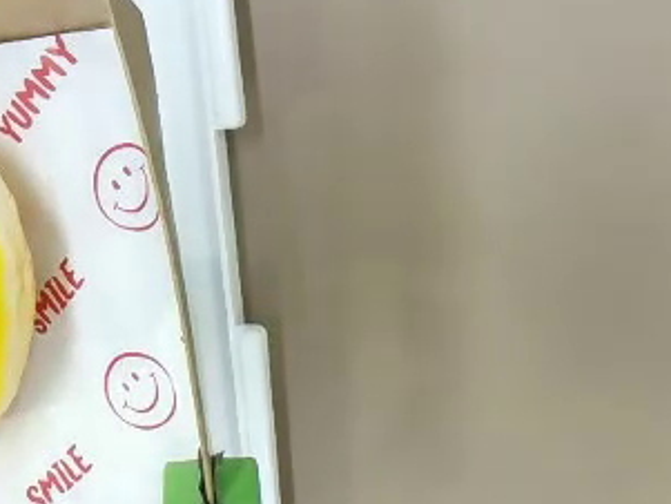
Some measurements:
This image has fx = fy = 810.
Is the point at <353, 130> further away from the camera than the point at <108, 364>?
(A) No
(B) Yes
B

So how far away from us is the point at <360, 228> in this picture?
(A) 0.395m
(B) 0.618m
(C) 0.253m
A

What's the camera depth reading for the point at <629, 179>?
(A) 0.619m
(B) 0.356m
(C) 1.077m
B

If I'm looking through this camera, how far away is the point at <645, 395>?
(A) 0.256m
(B) 0.174m
(C) 0.375m
C

What's the z-distance of the point at <355, 282> from the camera?
(A) 0.221m
(B) 0.403m
(C) 1.340m
(D) 0.735m
B

Estimate how far the point at <498, 228> lies from the point at <353, 130> in the physical scene.
(A) 0.083m
(B) 0.040m
A

Checking: how far is the point at <498, 228> from my camera right now?
(A) 0.378m
(B) 0.702m
(C) 1.304m
(D) 2.423m
A

